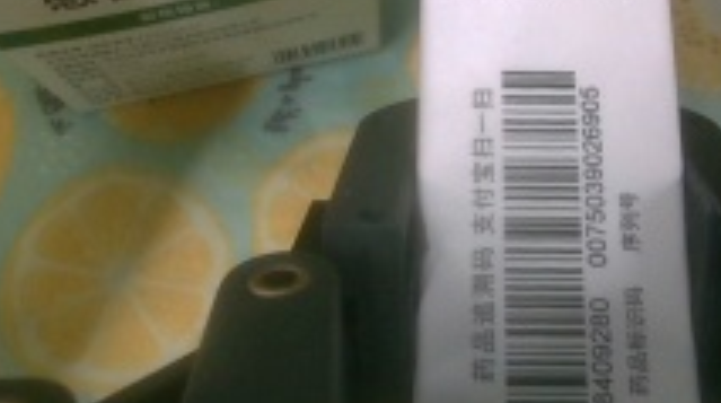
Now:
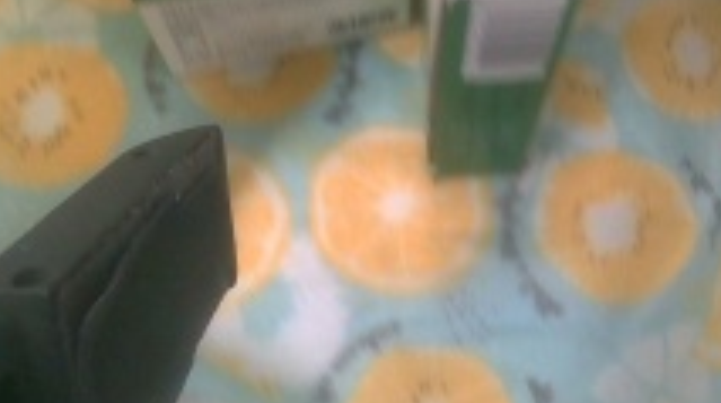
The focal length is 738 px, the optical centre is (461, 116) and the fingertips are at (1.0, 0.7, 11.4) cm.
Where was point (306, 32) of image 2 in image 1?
[244, 63]
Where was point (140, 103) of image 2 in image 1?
[32, 123]
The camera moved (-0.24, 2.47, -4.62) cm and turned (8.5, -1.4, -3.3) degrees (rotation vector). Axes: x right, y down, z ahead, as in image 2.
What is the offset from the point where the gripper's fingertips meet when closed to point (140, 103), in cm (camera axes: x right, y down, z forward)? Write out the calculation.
Match in image 1: (32, 123)
Lens distortion: small
Corrected for the turn = (32, 123) rotated by (-8.5, 1.4, 3.3) degrees = (49, 208)
Parallax in y = 208 − 103 = 105 px
Pixels from centre = 208 − 116 = 92 px
Depth = (focal length × move down − pixels from centre × move ahead) / parallax = (738 × 2.47 − 92 × (-4.62)) / 105 = (1822.86 − (-425.04)) / 105 = 2247.9 / 105 = 21.4 cm
Right of the camera = (x − centre x) × depth / focal length = (140 − 461) × 21.4 / 738 = -9.3 cm
Down from the camera = (y − centre y) × depth / focal length = (103 − 116) × 21.4 / 738 = -0.4 cm
From the fingertips = (right, down, depth) − fingertips = (-9.3, -0.4, 21.4) − (1.0, 0.7, 11.4) = (-10.3, -1.1, 10.0) cm
Between the fingers? no
